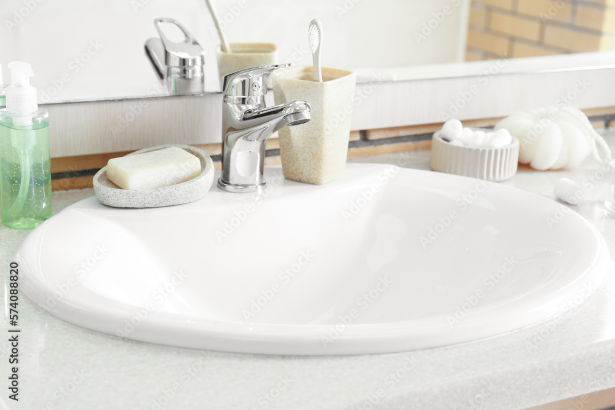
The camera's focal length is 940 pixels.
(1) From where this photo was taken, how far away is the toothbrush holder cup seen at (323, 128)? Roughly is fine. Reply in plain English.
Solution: Looking through the camera, the toothbrush holder cup seen at (323, 128) is about 942 mm away.
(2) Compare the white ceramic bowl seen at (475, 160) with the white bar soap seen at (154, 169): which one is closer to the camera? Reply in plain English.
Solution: Between the white ceramic bowl seen at (475, 160) and the white bar soap seen at (154, 169), the one closer to the camera is the white bar soap.
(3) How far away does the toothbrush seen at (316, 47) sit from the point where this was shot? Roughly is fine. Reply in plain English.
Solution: From the lens, the toothbrush seen at (316, 47) is about 928 mm away.
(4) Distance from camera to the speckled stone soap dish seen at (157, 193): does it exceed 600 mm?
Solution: Yes.
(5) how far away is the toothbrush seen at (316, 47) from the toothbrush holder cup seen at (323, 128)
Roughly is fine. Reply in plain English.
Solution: The 3D distance between the toothbrush holder cup seen at (323, 128) and the toothbrush seen at (316, 47) comes to 81 mm.
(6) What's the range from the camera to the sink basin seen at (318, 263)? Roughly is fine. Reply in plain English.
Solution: The image puts the sink basin seen at (318, 263) at a depth of 950 mm.
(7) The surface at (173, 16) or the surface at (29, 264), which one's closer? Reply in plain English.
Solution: Comparing how far the surface at (29, 264) and the surface at (173, 16) are from the camera, the nearer is the surface at (29, 264).
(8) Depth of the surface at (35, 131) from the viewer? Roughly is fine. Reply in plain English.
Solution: Along the camera's viewing axis, the surface at (35, 131) is 868 mm out.
